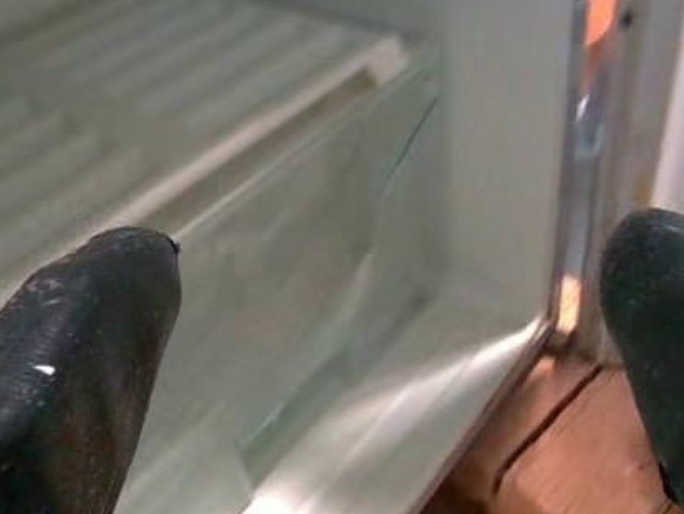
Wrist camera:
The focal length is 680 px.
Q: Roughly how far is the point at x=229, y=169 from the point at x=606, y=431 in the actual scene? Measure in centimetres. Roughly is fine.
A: 36 cm
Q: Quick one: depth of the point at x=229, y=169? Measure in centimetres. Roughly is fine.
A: 31 cm
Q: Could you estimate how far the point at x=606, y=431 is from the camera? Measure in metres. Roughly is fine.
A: 0.50 m
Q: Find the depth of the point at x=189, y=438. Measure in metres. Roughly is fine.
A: 0.37 m
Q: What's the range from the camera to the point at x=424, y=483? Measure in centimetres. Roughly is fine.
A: 44 cm
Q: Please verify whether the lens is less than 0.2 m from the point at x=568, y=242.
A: no
